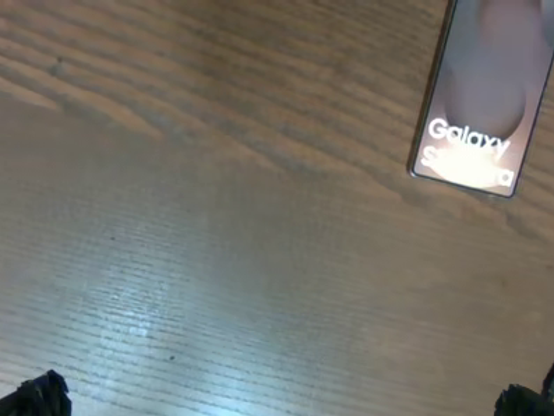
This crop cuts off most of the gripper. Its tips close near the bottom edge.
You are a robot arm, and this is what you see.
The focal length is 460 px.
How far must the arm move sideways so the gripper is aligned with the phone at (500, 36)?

5.5 inches right, more or less.

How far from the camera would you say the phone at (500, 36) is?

I'd estimate 11.3 inches.

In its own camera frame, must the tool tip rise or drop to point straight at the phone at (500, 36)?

Move up in the image.

